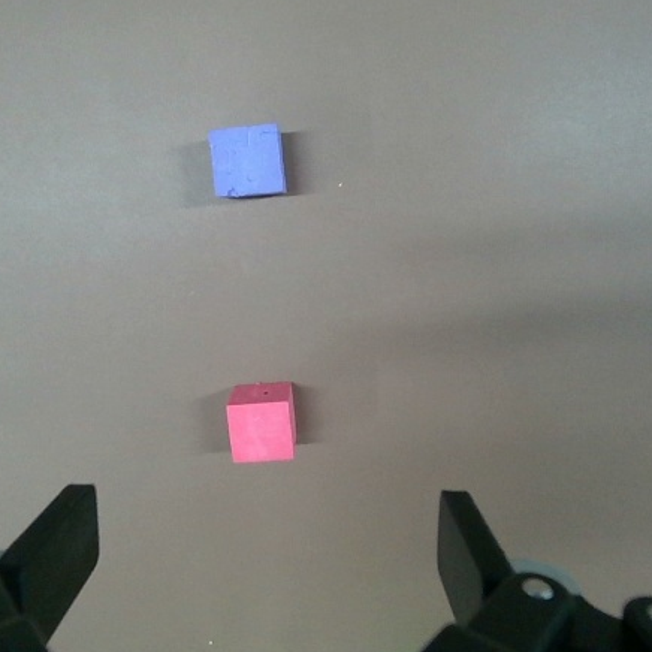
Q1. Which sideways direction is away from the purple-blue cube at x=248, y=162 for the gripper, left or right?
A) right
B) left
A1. A

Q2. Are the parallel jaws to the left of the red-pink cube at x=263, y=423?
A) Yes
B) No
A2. B

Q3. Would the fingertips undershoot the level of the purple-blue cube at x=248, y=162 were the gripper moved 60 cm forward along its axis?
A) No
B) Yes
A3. A

